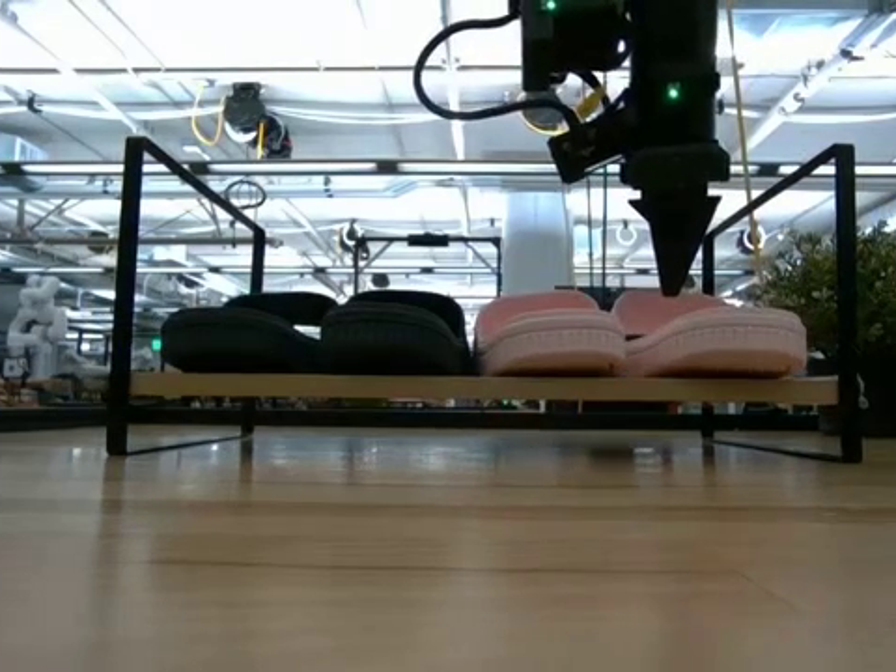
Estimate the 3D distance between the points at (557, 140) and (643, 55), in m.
0.077
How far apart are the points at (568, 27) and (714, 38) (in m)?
0.095
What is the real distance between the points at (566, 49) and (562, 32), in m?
0.011
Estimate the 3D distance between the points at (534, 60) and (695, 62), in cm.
10.3
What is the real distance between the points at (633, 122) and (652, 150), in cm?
7.0
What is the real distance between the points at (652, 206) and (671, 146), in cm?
7.3
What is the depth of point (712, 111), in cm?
40.1
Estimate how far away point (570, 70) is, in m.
0.417
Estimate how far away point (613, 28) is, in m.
0.388
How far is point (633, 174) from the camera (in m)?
0.348
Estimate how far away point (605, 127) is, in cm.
40.3
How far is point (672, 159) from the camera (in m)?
0.341
